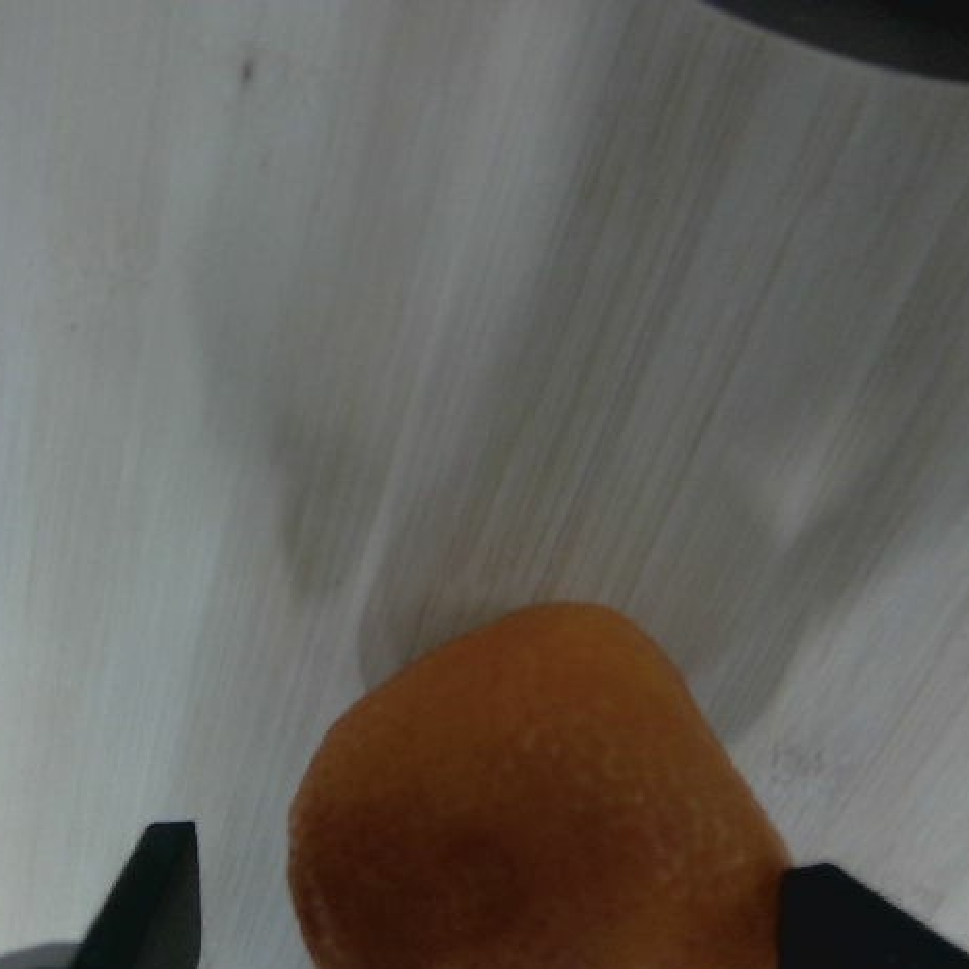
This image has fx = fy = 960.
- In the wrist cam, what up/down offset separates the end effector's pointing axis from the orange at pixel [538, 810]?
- 0.7 inches up
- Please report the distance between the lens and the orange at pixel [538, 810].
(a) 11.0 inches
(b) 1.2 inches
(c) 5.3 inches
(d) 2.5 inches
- (c) 5.3 inches
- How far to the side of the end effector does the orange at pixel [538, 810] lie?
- 0.2 inches to the right
